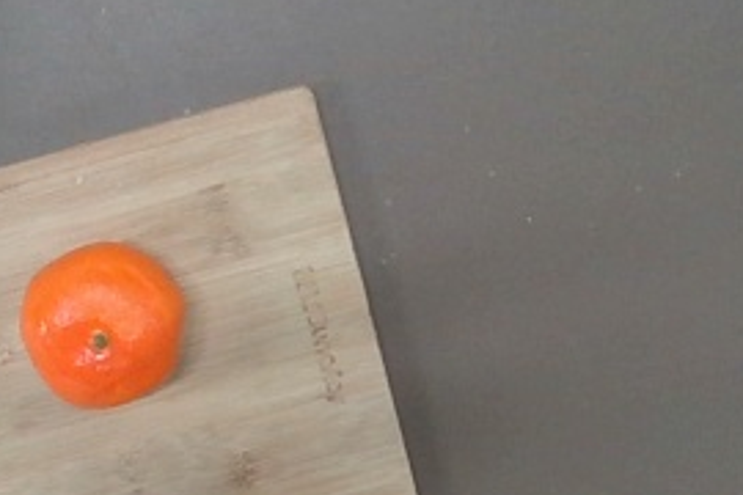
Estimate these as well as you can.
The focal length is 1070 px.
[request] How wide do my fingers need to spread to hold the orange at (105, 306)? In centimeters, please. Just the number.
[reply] 7.4
